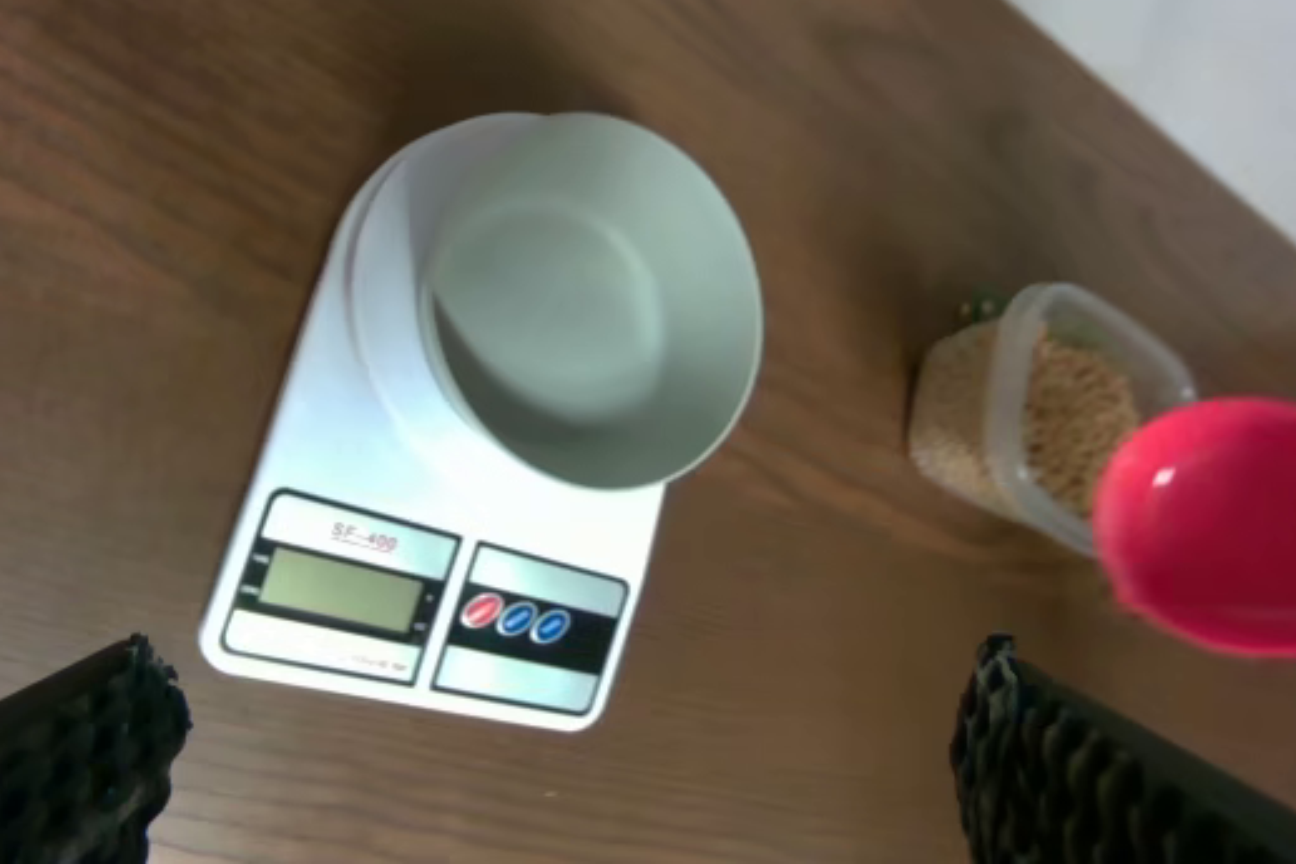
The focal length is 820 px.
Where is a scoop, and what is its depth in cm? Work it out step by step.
Pixel: (1236, 486)
Edge pixels: (1233, 400), (1233, 651)
Size in the image = 651 - 400 = 251 px
Actual size ≈ 6.5 cm
Depth = focal length * actual size / size in the image = 820 * 6.5 / 251 = 21.2 cm
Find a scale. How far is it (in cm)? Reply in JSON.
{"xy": [433, 573], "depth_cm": 28.9}
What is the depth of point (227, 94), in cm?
28.4
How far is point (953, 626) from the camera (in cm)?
44.6
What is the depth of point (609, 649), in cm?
32.2
